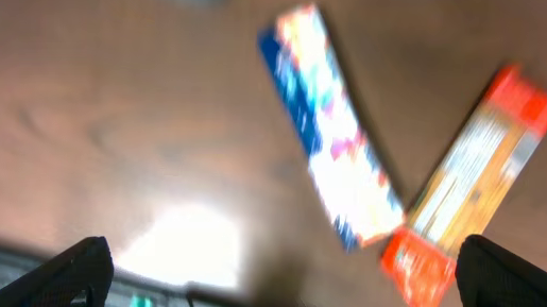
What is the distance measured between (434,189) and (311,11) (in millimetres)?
254

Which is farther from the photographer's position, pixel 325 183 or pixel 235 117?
pixel 235 117

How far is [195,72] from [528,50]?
431 mm

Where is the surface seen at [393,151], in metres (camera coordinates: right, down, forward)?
(0.152, -0.003, 0.430)

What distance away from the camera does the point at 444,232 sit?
0.398 metres

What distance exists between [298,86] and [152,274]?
0.293 meters

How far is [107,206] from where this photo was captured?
441mm

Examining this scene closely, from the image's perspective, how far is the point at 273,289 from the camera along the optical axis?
0.434 m

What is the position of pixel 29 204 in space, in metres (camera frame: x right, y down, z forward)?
(-0.305, 0.063, 0.444)

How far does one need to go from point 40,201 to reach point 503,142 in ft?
1.879

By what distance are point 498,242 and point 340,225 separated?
0.714ft

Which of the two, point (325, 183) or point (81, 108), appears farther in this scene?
point (81, 108)

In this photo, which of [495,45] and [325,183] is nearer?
[325,183]

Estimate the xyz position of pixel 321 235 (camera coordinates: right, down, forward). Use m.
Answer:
(0.060, 0.102, 0.433)

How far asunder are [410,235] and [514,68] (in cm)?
25.6

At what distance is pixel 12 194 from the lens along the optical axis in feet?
1.458

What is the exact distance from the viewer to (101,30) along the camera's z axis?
44.2 centimetres

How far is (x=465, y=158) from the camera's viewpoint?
401 mm

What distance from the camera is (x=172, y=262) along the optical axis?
0.438 metres

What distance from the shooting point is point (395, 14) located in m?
0.432

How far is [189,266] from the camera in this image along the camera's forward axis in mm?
438
